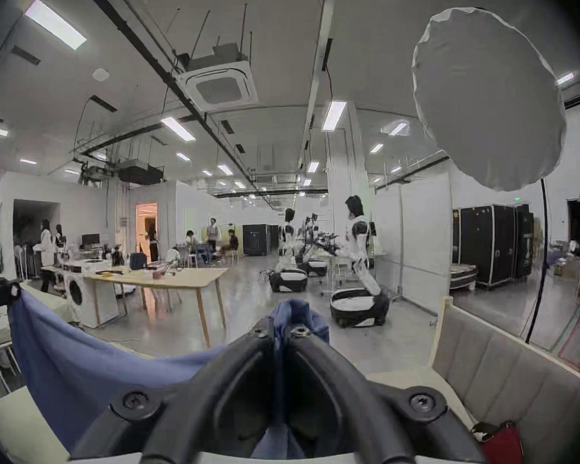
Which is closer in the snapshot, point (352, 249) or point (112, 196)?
point (352, 249)

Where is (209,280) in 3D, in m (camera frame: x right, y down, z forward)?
(-0.737, 0.447, 1.732)

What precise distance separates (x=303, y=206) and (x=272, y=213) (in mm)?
1229

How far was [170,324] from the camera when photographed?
2196 mm

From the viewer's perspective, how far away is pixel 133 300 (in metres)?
2.756

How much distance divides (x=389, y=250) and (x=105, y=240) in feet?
28.382

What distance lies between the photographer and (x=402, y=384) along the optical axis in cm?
66.4

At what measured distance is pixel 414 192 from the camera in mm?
2487

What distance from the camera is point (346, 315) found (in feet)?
6.947

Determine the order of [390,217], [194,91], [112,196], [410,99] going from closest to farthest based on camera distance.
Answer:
[194,91]
[390,217]
[410,99]
[112,196]

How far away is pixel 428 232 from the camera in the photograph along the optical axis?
224.8 cm

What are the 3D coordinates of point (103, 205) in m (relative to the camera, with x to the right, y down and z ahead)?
(-6.818, -1.028, 5.257)

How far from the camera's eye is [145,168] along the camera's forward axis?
5.259 meters

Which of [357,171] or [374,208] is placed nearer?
[374,208]

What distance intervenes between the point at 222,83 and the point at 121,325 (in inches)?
142.01

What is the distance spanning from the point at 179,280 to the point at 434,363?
6.668ft

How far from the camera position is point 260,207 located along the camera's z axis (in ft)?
25.013

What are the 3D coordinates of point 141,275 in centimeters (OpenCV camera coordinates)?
(-162.6, 47.0, 179.1)

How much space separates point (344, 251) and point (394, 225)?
1469mm

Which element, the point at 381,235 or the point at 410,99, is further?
the point at 410,99

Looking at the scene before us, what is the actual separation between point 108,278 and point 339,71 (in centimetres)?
588.2

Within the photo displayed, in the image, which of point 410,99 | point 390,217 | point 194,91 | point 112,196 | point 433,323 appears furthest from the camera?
point 112,196

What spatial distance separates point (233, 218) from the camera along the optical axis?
7578 millimetres
